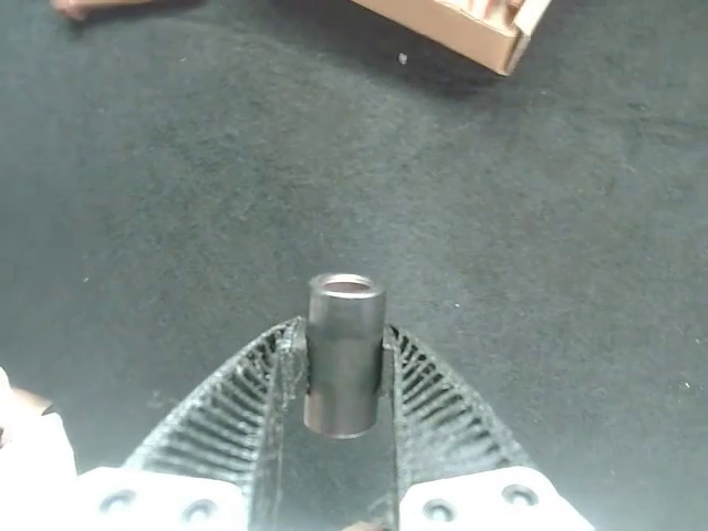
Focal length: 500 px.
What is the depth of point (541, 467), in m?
0.23
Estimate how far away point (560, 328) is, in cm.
23.2
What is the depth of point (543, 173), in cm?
24.0
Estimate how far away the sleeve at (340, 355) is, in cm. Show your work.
Physical size ≈ 1.8 cm
Edges: (307, 354), (381, 357)
Apparent size = sqrt((381 - 307)^2 + (357 - 354)^2) = 74 px
Depth = focal length * physical size / apparent size = 500 * 1.8 / 74 = 12.2 cm
